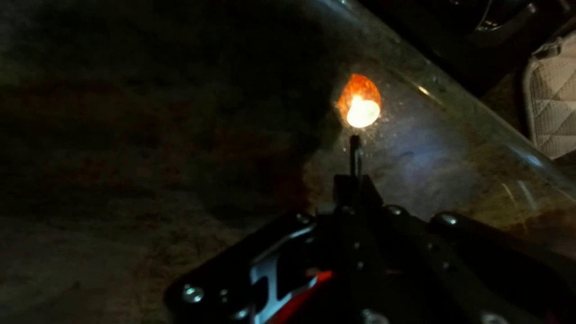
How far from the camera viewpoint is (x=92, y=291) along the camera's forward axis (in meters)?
0.251

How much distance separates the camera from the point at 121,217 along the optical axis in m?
0.203

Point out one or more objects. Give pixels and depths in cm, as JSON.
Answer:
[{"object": "raised stone counter", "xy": [135, 252], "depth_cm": 22.7}]

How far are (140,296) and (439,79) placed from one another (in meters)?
0.268

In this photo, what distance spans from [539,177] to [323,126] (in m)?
0.178

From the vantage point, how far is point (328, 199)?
0.728 ft

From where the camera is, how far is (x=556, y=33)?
0.345m

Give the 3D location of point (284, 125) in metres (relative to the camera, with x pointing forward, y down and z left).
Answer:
(0.175, -0.020, 0.003)

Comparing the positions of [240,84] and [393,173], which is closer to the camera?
[240,84]

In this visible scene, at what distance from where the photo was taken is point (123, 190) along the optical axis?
0.189 metres

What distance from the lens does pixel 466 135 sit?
202 millimetres

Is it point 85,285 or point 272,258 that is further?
point 85,285

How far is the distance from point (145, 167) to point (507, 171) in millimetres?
237

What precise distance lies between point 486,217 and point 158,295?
10.83 inches

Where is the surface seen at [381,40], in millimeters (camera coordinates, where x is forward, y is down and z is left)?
(157, -59, -43)

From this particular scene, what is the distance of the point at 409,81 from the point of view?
0.170 meters

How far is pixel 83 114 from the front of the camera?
0.155 m

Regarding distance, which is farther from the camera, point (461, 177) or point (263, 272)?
point (461, 177)
